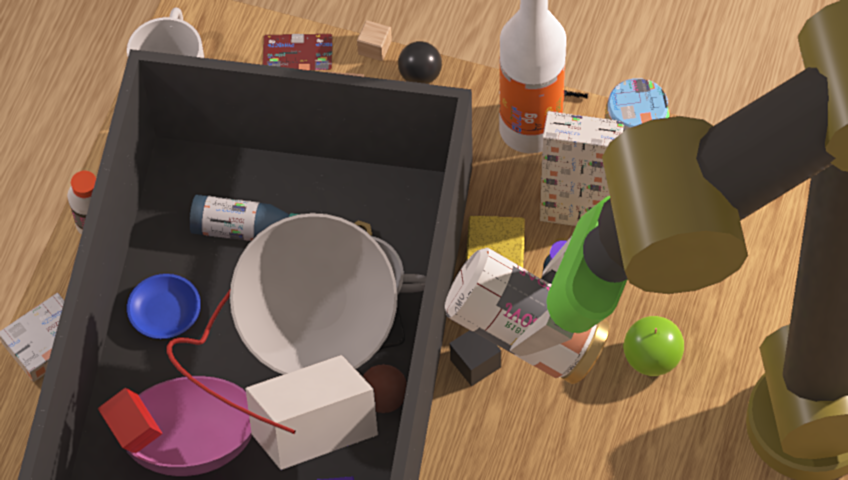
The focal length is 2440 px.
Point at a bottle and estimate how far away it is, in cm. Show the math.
Position in the image: (232, 217)
Opposite edges: (241, 239), (246, 201)
Size in pixels = √((246 - 241)² + (239 - 201)²) = 38 px
Actual size ≈ 4.5 cm
Distance from the camera = focal length · actual size / size in pixels = 2440 · 4.5 / 38 = 288.9 cm
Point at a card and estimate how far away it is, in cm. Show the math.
Position in the image: (298, 51)
Opposite edges: (263, 52), (331, 52)
Size in pixels = 331 - 263 = 68 px
Actual size ≈ 8.4 cm
Distance from the camera = focal length · actual size / size in pixels = 2440 · 8.4 / 68 = 301.4 cm
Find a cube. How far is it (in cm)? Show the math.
Position in the image: (475, 357)
Opposite edges: (460, 336), (490, 373)
Size in pixels = √((490 - 460)² + (373 - 336)²) = 48 px
Actual size ≈ 5.6 cm
Distance from the camera = focal length · actual size / size in pixels = 2440 · 5.6 / 48 = 284.7 cm
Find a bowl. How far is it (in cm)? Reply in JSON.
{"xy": [194, 426], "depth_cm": 276.6}
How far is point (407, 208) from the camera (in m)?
2.909
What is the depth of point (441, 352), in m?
2.815
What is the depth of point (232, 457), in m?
2.682
